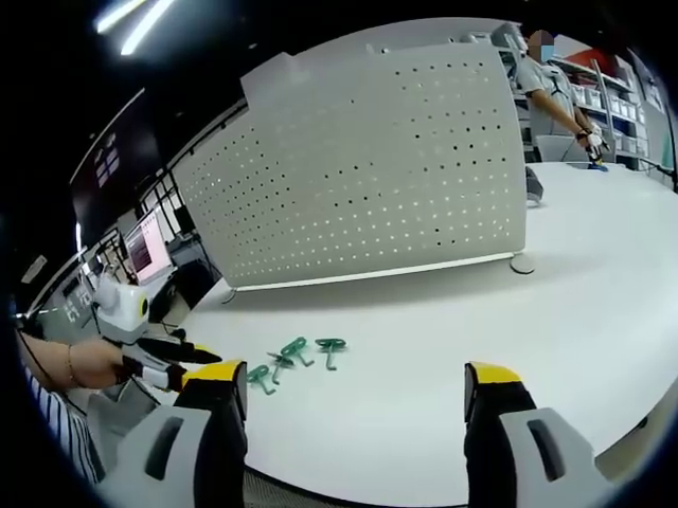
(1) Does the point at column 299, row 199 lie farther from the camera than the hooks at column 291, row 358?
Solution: Yes.
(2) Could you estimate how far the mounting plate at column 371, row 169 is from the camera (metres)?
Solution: 0.322 m.
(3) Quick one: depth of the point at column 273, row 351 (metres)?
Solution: 0.329 m.
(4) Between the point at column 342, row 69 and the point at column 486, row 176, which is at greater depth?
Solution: The point at column 486, row 176.
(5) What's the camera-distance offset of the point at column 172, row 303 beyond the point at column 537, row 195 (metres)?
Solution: 1.585 m.
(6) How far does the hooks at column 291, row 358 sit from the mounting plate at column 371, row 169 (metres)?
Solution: 0.312 m.
